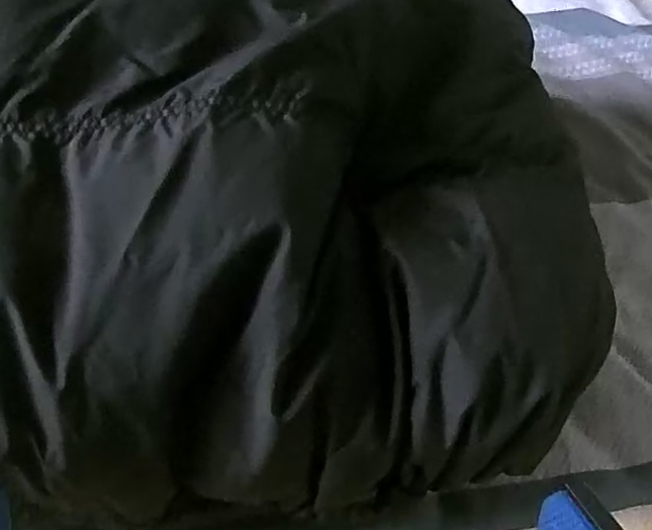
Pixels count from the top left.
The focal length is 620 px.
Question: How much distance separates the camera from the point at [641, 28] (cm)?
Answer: About 50.7 centimetres from the camera.

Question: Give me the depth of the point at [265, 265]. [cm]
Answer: Around 18.5 centimetres.

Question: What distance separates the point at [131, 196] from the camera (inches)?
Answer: 7.5 inches, roughly.

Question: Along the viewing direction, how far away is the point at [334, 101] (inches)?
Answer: It's about 8.6 inches away.

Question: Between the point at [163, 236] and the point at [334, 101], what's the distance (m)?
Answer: Close to 0.080 metres.

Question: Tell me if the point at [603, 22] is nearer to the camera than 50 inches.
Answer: Yes.

